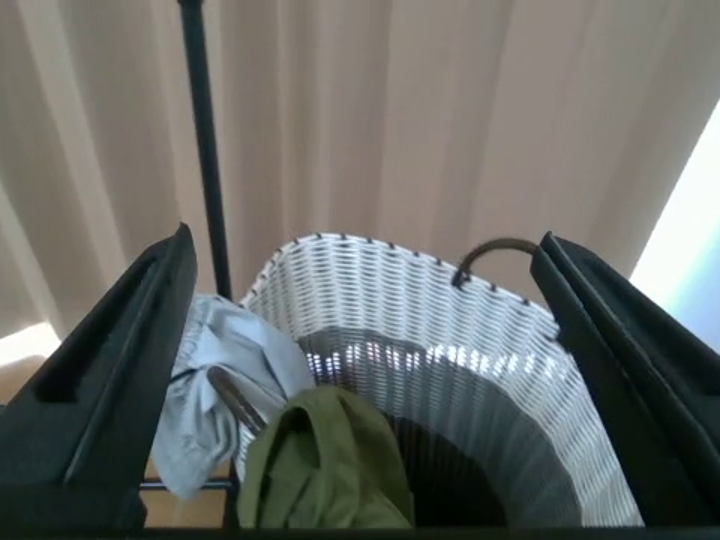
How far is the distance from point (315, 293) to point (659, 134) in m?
0.648

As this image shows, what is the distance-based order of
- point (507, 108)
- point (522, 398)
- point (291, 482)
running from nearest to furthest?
1. point (291, 482)
2. point (522, 398)
3. point (507, 108)

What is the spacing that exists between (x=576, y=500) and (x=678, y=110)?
0.648 m

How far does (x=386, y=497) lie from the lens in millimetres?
373

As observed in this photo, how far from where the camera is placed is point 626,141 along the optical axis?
2.856 ft

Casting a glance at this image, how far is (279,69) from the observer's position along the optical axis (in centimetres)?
74.2

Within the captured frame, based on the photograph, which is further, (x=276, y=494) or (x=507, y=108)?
(x=507, y=108)

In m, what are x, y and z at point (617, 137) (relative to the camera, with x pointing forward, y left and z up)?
(0.867, -0.446, 0.230)

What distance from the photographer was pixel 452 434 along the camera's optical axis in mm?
715

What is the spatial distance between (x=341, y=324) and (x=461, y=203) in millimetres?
356

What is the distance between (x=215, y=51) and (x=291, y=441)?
61.3 cm

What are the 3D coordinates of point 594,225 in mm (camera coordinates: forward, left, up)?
(971, -455, 86)

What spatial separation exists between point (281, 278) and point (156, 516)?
1.528 ft

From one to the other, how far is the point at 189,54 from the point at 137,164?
415 millimetres

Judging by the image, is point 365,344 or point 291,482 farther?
point 365,344

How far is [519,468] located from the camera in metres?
0.624

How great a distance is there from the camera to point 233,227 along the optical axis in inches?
35.06

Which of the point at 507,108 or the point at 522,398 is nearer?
the point at 522,398

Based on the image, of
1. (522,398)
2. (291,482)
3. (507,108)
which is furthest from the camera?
(507,108)

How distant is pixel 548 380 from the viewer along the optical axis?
0.577 m

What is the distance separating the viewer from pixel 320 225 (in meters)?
0.907

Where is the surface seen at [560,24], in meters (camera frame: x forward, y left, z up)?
(0.746, -0.301, 0.369)

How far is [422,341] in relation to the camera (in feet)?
2.268
